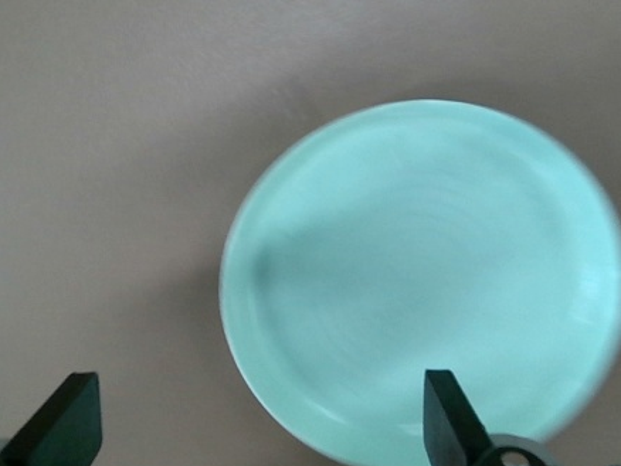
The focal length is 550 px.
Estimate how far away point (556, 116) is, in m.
0.249
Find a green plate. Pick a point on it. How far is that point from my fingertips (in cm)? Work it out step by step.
Where the fingertips would meet: pixel (262, 383), depth ≈ 16.4 cm
Green plate: pixel (426, 234), depth ≈ 25.7 cm
Ahead = object depth − fingertip depth = 25.7 − 16.4 = 9.3 cm
Right of the fingertips ≈ 7.1 cm
Down from the fingertips ≈ -3.5 cm
Distance = √(ahead² + right² + down²) = √(9.3² + 7.1² + (-3.5)²) = 12.2 cm
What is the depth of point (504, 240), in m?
0.256
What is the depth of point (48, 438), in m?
0.120
